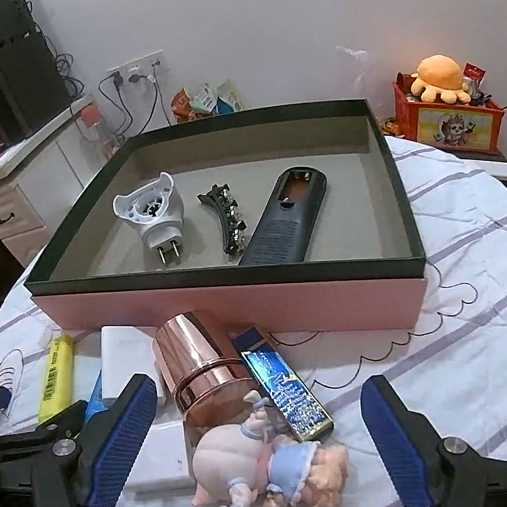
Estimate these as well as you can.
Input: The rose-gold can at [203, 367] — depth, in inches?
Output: About 6.5 in from the camera.
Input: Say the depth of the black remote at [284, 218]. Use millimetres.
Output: I'd say 253 mm.
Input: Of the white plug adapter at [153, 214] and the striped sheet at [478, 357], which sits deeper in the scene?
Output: It would be the white plug adapter.
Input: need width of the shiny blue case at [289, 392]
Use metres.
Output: 0.019 m wide.
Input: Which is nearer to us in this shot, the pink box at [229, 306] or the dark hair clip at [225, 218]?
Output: The pink box is closer to the camera.
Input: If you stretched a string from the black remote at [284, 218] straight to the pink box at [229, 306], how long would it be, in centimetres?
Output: It comes to 9.4 cm.
